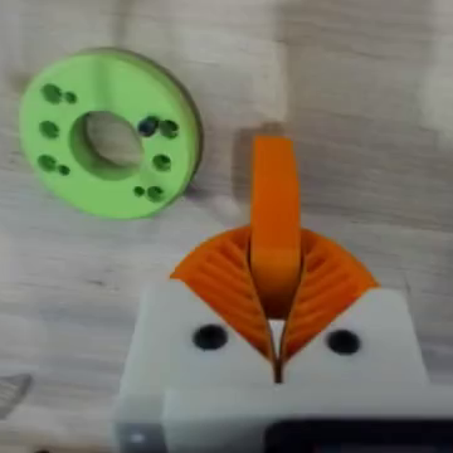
the green disc seen at x=102, y=81 est. width (centimetres) = 9.0
the green disc seen at x=102, y=81 camera distance (centimetres) = 21.8
